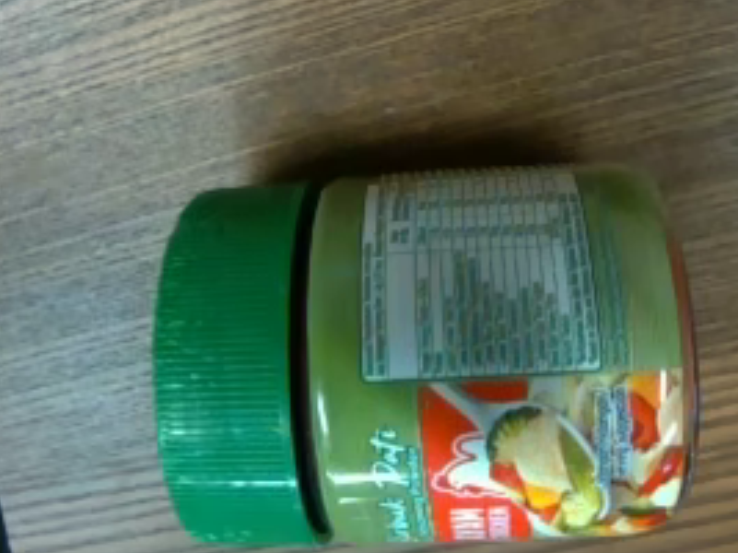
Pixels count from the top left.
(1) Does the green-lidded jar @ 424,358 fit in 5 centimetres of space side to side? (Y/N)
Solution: N
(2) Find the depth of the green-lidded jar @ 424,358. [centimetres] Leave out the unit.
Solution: 13.5
